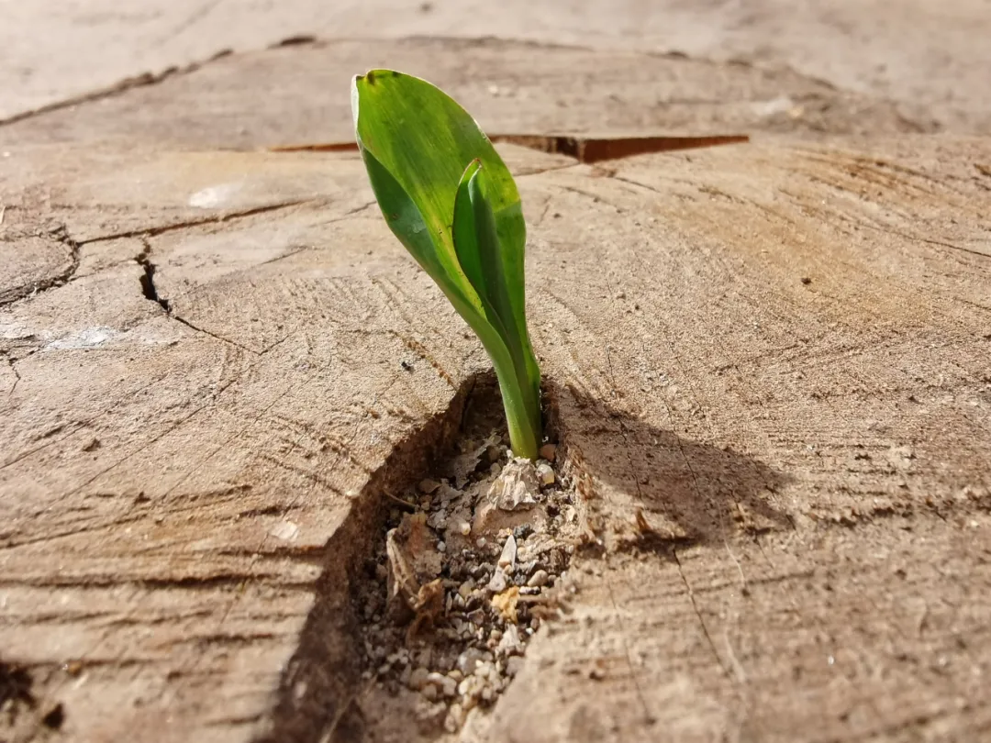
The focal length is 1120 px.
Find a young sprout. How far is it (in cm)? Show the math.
Position in the image: (455, 224)
Edge pixels: (386, 70), (535, 456)
Size in the image = √((535 - 386)² + (456 - 70)²) = 414 px
Actual size ≈ 7.0 cm
Depth = focal length · actual size / size in the image = 1120 · 7.0 / 414 = 18.9 cm
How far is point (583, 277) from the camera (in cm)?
23.0
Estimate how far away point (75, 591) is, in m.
0.174
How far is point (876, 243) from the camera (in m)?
0.234
